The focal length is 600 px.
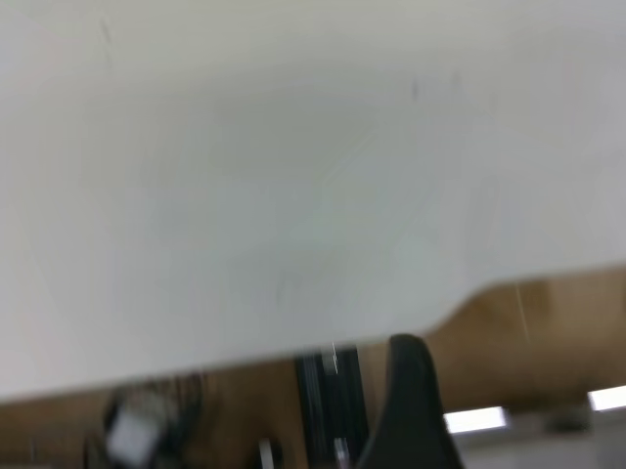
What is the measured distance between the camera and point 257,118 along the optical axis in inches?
16.04

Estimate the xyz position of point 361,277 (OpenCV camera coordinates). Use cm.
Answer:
(2.8, 2.4, 39.6)

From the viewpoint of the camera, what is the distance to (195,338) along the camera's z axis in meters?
0.39

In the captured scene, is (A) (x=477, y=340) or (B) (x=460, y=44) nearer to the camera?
(B) (x=460, y=44)

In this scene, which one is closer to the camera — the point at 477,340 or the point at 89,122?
the point at 89,122

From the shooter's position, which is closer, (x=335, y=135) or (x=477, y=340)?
(x=335, y=135)

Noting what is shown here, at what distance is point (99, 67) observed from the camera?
409 millimetres

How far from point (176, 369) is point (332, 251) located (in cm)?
12.6

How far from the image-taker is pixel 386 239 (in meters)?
0.40

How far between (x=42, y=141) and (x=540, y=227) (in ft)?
1.10

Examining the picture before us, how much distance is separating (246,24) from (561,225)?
253 mm

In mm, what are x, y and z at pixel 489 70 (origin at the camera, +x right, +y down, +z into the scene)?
(116, -117, 413)

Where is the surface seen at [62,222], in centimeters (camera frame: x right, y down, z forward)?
(-17.0, -1.3, 39.8)

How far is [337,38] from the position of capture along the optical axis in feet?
1.36

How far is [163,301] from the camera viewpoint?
1.289 feet

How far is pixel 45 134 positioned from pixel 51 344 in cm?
13.9

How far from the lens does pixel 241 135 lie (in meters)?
0.41

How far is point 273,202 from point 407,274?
0.10 m

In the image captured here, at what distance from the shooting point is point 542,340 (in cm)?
114.1

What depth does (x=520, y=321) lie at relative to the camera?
113.9 centimetres

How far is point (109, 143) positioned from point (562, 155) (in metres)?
0.30
